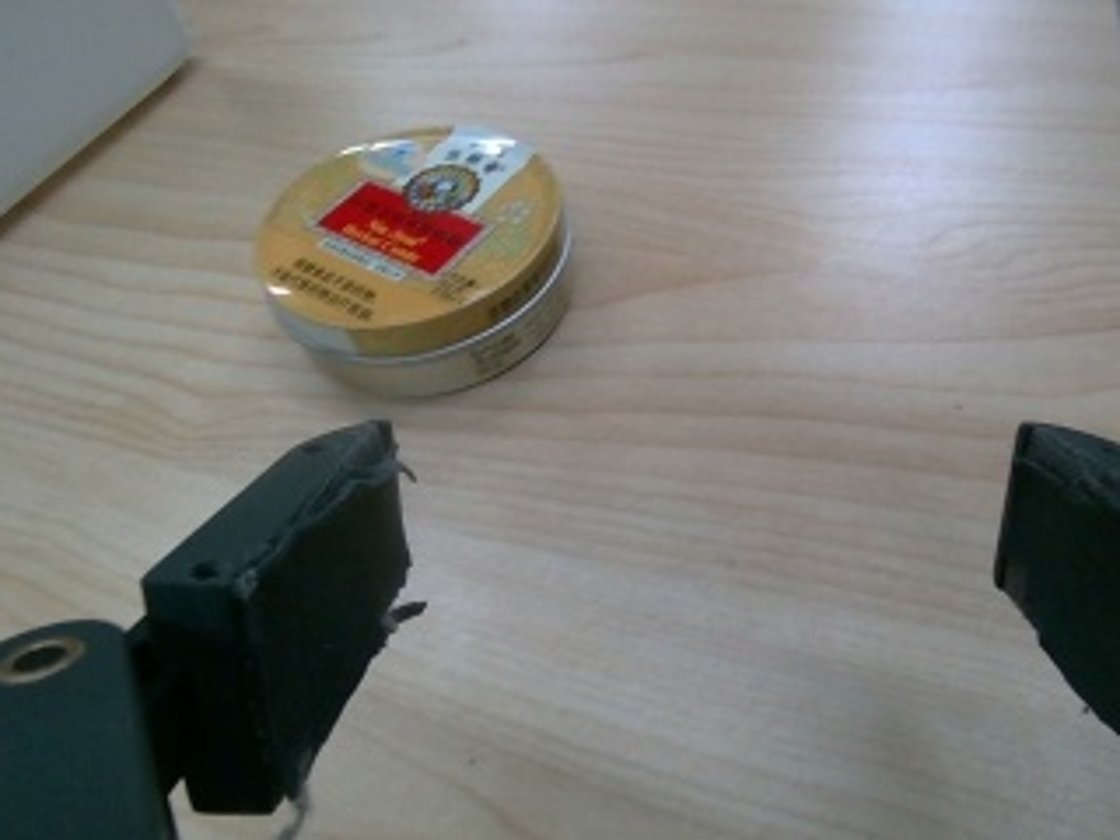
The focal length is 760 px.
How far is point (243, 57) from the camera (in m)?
0.27
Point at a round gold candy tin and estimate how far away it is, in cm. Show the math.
Position in the image: (411, 257)
Edge pixels: (273, 308), (564, 220)
Span in pixels = √((564 - 273)² + (308 - 220)²) = 304 px
Actual span ≈ 6.3 cm
Depth = focal length × actual span / span in pixels = 760 × 6.3 / 304 = 15.8 cm
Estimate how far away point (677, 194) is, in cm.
20.5
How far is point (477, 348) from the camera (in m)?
0.16
